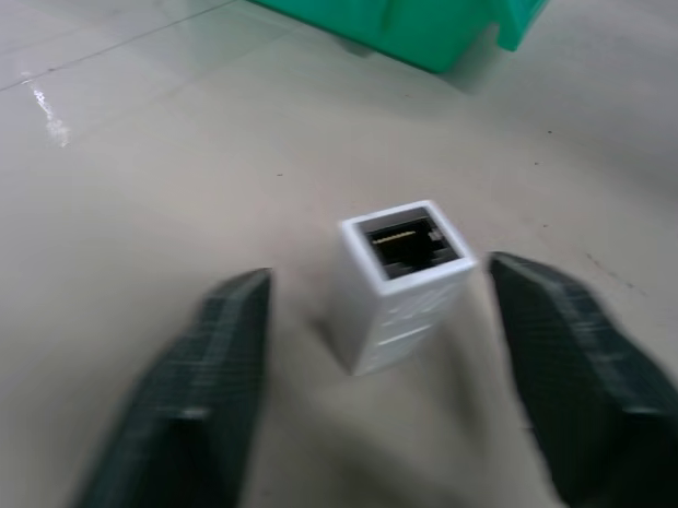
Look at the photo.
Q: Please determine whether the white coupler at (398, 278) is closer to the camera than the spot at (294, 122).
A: Yes.
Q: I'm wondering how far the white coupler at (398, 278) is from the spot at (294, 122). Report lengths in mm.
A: 97 mm.
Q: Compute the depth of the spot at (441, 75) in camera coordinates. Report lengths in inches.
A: 7.2 in.
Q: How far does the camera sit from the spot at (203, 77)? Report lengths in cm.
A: 17.0 cm.
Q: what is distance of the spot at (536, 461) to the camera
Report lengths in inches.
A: 3.3 in.
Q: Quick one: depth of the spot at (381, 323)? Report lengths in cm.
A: 8.1 cm.
